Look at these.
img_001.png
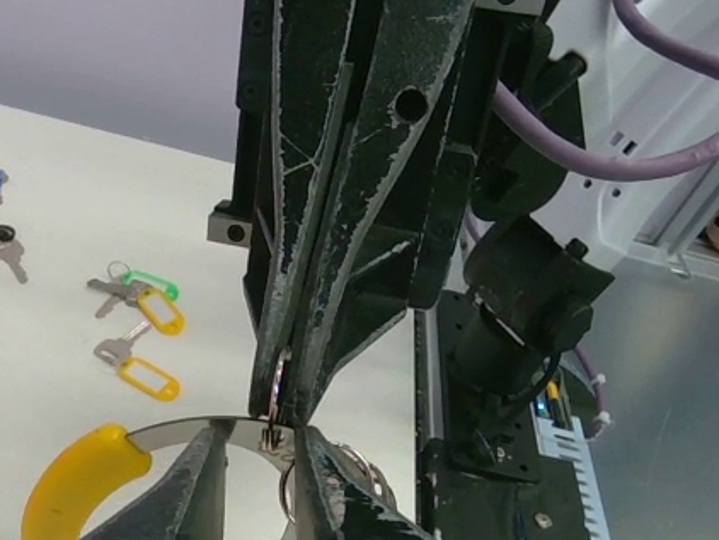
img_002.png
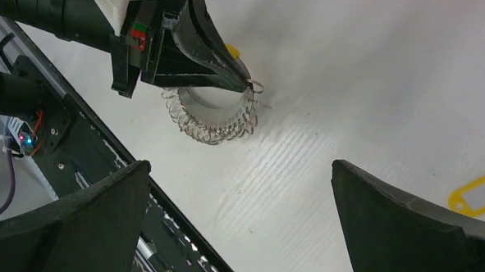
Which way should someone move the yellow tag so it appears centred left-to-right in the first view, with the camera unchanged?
right
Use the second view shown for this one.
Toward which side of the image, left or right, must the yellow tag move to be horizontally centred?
left
